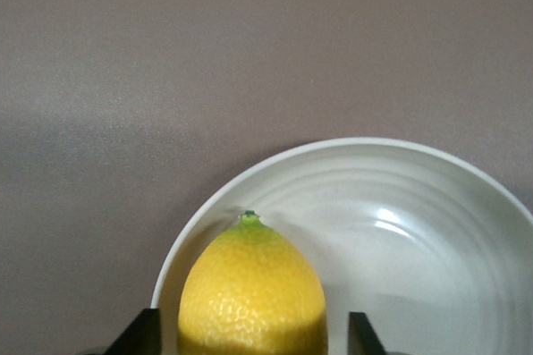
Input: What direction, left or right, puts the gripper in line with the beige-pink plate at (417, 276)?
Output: Right
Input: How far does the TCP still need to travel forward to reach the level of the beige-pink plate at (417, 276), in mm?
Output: 11 millimeters
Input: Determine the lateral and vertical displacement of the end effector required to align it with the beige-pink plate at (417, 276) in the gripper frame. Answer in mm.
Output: Right: 81 millimeters / up: 23 millimeters
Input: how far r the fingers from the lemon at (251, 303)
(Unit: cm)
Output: 5.0 centimeters
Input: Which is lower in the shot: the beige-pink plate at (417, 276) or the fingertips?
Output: The fingertips
